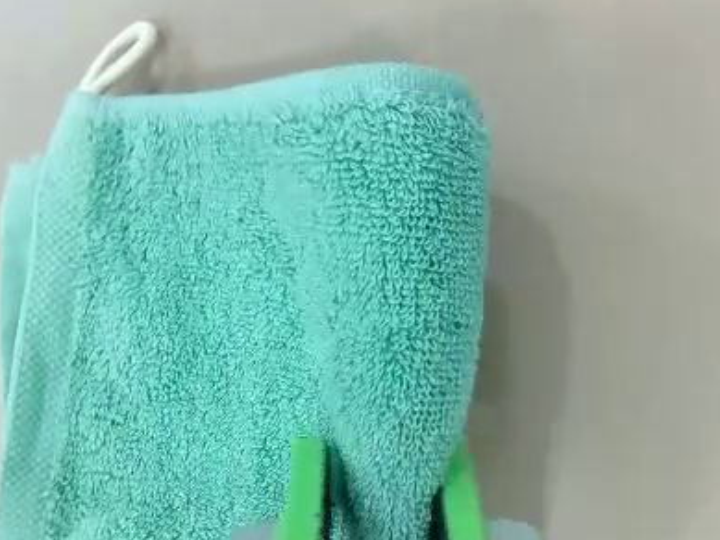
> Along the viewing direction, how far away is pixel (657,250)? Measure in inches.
7 in
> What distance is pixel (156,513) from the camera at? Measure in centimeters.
18 cm
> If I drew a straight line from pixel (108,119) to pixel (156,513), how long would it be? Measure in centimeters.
12 cm
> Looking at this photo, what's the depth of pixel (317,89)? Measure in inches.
6 in
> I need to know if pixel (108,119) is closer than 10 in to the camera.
yes
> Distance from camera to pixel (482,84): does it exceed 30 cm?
no
